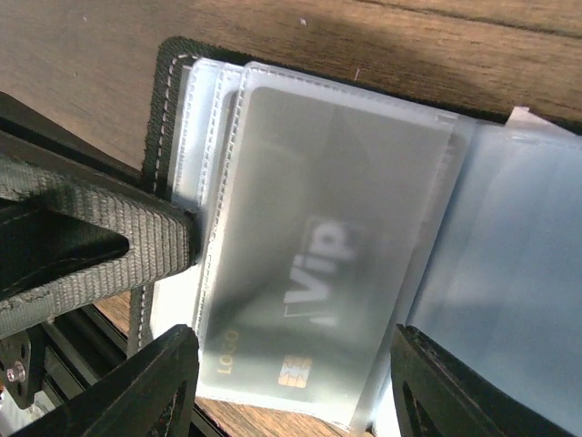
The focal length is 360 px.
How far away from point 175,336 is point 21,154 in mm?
54

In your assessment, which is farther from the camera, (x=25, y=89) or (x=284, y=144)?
(x=25, y=89)

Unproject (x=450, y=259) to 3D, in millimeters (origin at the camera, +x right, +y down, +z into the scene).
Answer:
(42, 10, 91)

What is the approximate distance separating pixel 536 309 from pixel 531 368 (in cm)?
1.5

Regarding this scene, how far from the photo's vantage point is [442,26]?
95 mm

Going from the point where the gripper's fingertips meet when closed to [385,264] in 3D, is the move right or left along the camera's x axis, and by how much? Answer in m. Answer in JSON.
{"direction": "right", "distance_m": 0.024}

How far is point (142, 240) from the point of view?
0.284 feet

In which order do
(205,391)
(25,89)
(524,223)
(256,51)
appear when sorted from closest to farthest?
(524,223) → (205,391) → (256,51) → (25,89)

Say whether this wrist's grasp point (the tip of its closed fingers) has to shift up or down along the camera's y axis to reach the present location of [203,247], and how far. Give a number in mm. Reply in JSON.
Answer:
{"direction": "up", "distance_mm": 27}

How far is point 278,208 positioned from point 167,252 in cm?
3.0

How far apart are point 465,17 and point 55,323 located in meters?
0.283

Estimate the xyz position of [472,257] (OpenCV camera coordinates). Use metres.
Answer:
(0.046, 0.010, 0.088)

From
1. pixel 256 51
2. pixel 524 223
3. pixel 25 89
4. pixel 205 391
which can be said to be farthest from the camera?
pixel 25 89

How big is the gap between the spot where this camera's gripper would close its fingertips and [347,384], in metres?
0.024

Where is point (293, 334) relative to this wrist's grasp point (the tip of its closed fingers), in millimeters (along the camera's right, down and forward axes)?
(0, -2, 4)

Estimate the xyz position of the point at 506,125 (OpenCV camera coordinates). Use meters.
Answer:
(0.053, -0.023, 0.087)

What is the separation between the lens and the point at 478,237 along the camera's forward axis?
87 mm

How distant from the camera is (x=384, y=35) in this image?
0.103m

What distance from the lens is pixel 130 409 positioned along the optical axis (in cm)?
6.2

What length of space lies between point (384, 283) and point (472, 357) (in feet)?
0.093

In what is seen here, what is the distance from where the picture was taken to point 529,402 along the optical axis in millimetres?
84

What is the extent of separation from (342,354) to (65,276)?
76 millimetres

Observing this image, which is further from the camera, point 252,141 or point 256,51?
point 256,51

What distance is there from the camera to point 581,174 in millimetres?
75

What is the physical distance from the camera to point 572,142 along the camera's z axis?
78 mm

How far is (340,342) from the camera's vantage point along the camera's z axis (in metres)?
0.100

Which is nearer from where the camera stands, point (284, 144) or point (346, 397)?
point (284, 144)
